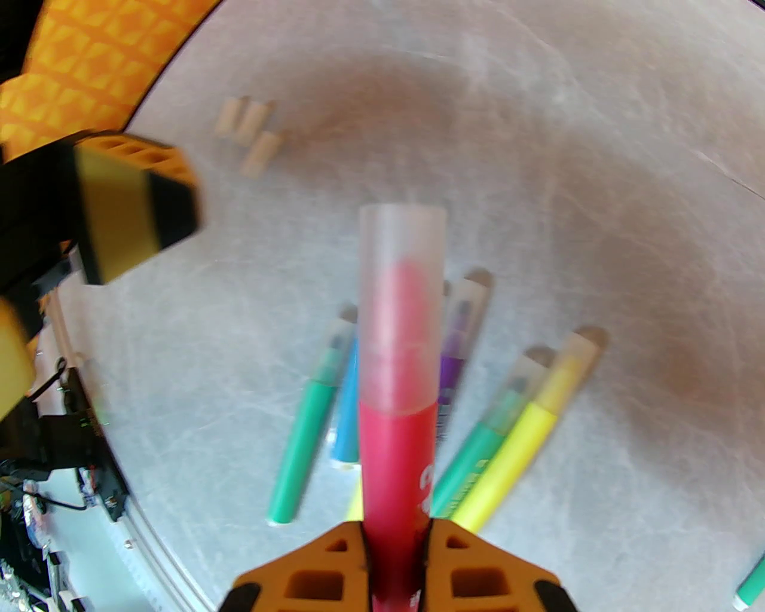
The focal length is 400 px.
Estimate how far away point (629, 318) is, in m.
0.160
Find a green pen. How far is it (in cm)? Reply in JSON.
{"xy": [527, 375], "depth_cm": 17.8}
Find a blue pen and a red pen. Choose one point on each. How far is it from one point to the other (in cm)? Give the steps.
Blue pen: at (346, 436), depth ≈ 20.1 cm
Red pen: at (402, 236), depth ≈ 6.5 cm
Offset in the image plane ≈ 7.4 cm
Depth offset = 20.1 − 6.5 = 13.6 cm
Distance = √(offset in the image plane² + depth offset²) = √(7.4² + 13.6²) = 15.5 cm
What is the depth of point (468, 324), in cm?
19.2
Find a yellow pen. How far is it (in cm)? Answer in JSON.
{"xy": [575, 362], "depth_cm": 16.8}
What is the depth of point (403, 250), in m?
0.066
